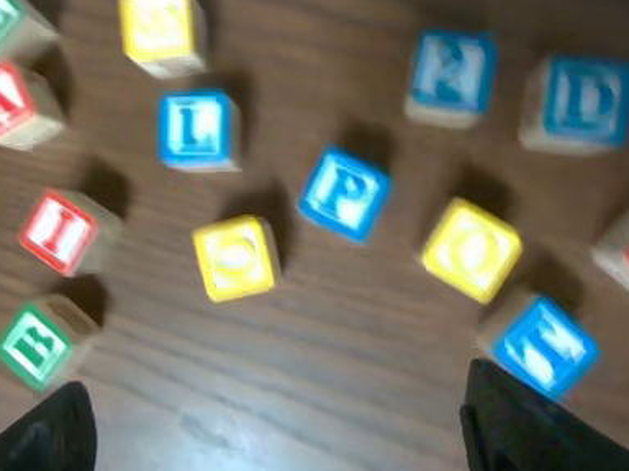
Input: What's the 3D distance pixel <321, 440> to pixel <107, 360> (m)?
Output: About 0.11 m.
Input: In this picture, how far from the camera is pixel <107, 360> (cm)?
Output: About 26 cm.
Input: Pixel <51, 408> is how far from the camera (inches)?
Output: About 3 in.
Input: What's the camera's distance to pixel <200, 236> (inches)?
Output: About 9 in.
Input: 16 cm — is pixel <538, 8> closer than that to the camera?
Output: No.
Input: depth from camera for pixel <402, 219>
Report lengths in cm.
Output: About 25 cm.
